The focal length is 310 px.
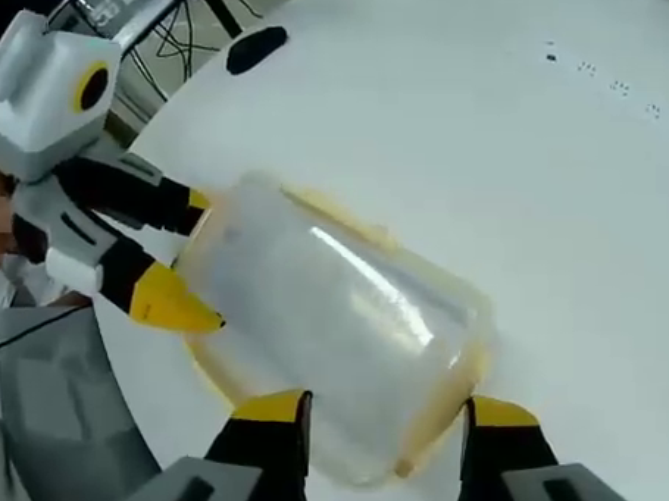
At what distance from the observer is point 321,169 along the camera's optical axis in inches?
10.38

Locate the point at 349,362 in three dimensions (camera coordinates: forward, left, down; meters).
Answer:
(0.184, -0.008, 0.070)

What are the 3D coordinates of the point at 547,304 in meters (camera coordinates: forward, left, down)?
(0.164, -0.137, 0.037)

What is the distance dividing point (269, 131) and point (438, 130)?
17.4 centimetres

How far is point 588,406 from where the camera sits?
130mm

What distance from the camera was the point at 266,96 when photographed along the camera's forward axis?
0.34 meters

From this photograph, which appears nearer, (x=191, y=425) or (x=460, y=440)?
(x=460, y=440)

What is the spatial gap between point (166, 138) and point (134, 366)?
0.32 metres

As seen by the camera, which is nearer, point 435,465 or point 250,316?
point 435,465

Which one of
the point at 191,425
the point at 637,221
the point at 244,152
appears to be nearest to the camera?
the point at 637,221

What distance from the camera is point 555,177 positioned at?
18.8cm

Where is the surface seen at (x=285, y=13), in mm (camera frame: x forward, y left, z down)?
(433, 104, -420)

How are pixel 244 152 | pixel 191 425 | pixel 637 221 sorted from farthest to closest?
pixel 244 152
pixel 191 425
pixel 637 221

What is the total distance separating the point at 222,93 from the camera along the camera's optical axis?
38.3 cm

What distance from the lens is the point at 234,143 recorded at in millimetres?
324

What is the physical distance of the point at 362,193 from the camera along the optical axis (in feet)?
0.79

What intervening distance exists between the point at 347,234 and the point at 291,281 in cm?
5.3

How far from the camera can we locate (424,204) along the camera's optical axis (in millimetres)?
219

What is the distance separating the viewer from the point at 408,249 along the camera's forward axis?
212 mm

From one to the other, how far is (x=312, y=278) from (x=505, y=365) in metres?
0.14

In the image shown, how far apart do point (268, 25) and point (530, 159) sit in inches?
19.20

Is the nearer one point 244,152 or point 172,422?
point 172,422

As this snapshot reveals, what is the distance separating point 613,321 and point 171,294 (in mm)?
262
